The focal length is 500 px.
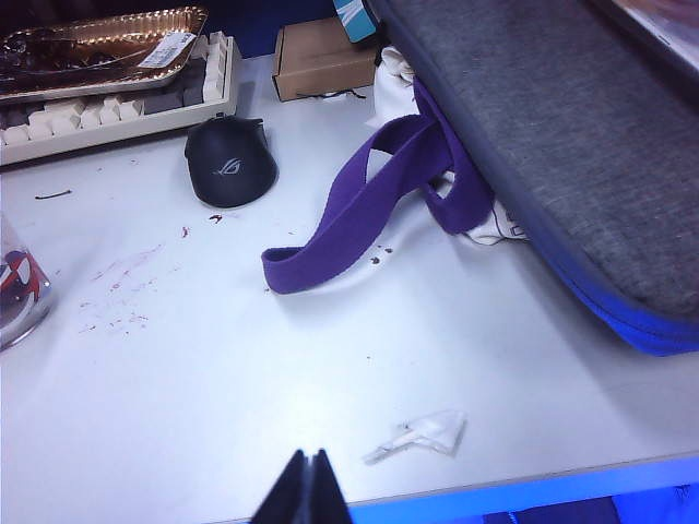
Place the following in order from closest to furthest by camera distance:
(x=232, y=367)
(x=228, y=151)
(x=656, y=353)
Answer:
1. (x=656, y=353)
2. (x=232, y=367)
3. (x=228, y=151)

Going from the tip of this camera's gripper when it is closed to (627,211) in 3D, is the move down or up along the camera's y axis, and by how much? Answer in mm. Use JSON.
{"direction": "up", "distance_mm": 59}

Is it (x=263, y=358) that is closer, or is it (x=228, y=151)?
(x=263, y=358)

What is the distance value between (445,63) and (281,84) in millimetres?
243

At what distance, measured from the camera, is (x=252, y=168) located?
1.274 feet

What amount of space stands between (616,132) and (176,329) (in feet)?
0.864

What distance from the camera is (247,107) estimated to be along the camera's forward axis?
1.744ft

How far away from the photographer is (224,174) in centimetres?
38.1

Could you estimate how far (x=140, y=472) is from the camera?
0.226 m

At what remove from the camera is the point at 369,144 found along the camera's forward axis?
1.121 feet

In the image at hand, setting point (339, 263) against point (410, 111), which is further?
point (410, 111)

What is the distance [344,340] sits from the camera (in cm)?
26.5

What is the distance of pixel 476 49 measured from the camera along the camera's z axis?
32.7 centimetres

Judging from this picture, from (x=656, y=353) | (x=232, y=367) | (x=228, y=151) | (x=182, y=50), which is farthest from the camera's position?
(x=182, y=50)

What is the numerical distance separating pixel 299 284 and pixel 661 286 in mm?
178

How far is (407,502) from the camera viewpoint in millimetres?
196

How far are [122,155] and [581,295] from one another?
438mm

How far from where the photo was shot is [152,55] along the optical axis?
1.613ft

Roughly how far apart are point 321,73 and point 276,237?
0.804 ft

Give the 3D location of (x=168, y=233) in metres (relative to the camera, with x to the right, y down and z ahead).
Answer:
(-0.139, -0.020, 0.370)

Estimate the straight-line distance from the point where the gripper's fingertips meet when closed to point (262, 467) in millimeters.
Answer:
138

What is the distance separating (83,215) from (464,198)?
0.310 m

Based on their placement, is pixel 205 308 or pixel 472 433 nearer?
pixel 472 433

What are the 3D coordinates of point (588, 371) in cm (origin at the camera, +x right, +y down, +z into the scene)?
(10.7, 5.1, 22.9)

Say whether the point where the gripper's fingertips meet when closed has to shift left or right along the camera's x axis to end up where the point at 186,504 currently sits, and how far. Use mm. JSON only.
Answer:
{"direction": "left", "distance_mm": 63}

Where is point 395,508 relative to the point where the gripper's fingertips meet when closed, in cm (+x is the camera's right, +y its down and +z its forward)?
(2.5, 6.0, 10.0)

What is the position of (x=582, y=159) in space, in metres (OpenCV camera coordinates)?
(0.113, -0.050, 0.249)
